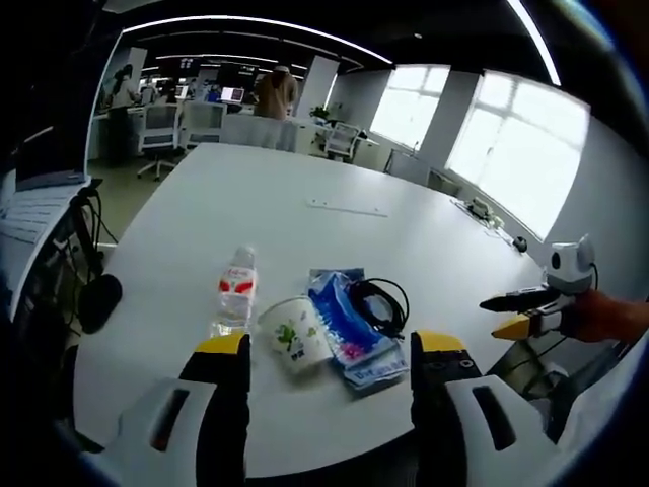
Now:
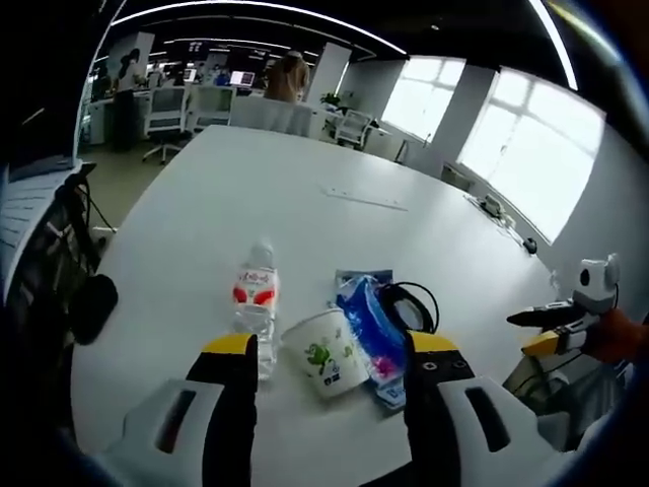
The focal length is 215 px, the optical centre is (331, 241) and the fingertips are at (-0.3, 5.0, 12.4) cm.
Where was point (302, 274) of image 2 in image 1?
[281, 273]
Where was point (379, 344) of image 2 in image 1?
[347, 331]
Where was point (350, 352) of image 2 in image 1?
[314, 332]
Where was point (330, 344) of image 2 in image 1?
[295, 325]
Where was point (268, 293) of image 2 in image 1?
[247, 285]
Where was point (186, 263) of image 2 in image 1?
[180, 265]
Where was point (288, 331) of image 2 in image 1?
[262, 314]
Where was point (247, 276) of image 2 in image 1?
[231, 272]
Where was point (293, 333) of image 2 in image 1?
[266, 316]
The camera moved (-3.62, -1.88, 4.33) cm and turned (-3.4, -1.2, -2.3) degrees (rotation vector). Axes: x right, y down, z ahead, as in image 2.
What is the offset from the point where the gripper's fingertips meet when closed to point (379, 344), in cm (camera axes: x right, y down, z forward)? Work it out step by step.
Same point in image 1: (347, 331)
Lens distortion: too large to triangulate
Depth by eye ≈ 23.2 cm
Right of the camera ≈ 5.8 cm
Down from the camera ≈ 12.3 cm
Offset = (right, down, depth) − fingertips = (5.8, 12.3, 23.2) − (-0.3, 5.0, 12.4) = (6.1, 7.3, 10.8) cm
Between the fingers? no
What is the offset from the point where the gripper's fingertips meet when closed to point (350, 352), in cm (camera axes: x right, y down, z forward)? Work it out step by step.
Same point in image 1: (314, 332)
Lens distortion: too large to triangulate
Depth by eye ≈ 18.3 cm
Right of the camera ≈ 1.8 cm
Down from the camera ≈ 10.4 cm
Offset = (right, down, depth) − fingertips = (1.8, 10.4, 18.3) − (-0.3, 5.0, 12.4) = (2.1, 5.4, 5.9) cm
Between the fingers? no
